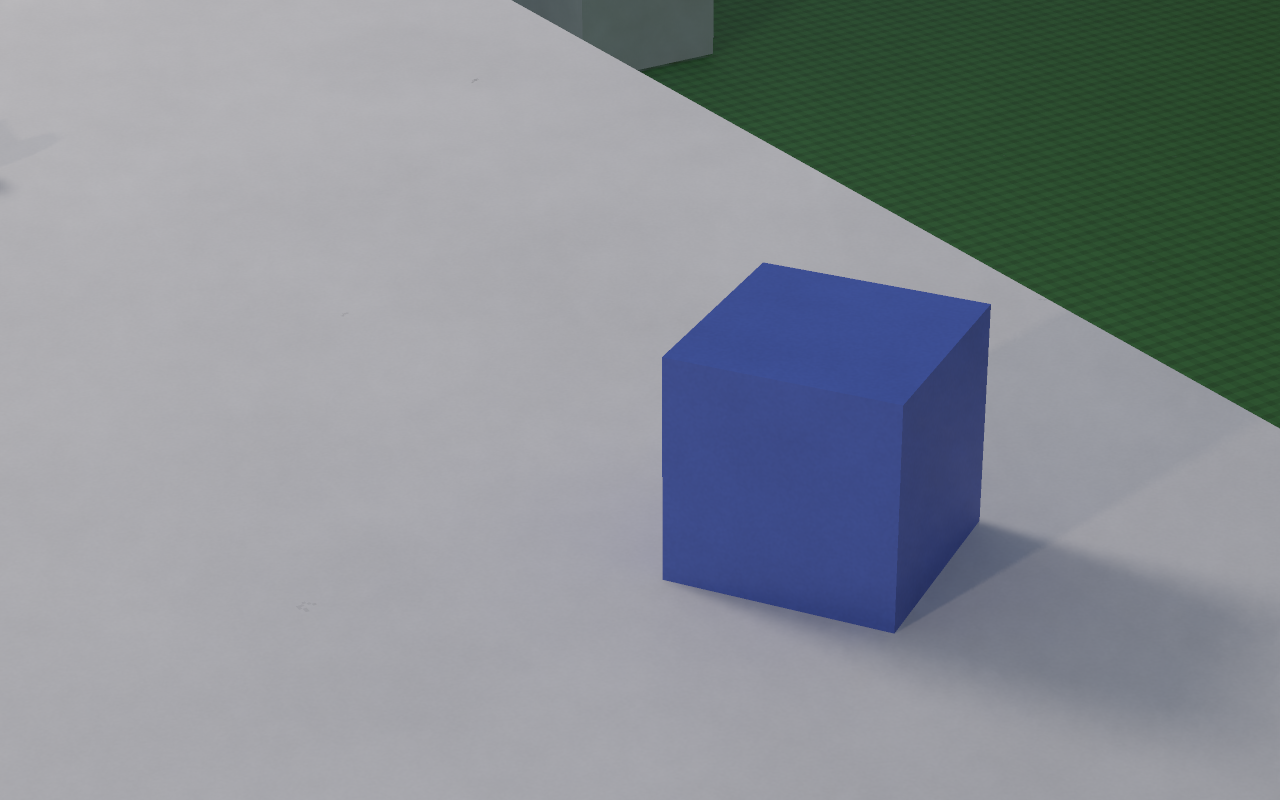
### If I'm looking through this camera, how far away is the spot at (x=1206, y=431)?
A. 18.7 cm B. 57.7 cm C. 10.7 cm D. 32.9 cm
B. 57.7 cm

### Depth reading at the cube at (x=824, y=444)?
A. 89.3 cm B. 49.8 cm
B. 49.8 cm

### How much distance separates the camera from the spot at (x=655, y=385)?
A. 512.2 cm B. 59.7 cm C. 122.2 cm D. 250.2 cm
B. 59.7 cm

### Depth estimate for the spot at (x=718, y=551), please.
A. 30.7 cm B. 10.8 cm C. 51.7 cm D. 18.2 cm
C. 51.7 cm

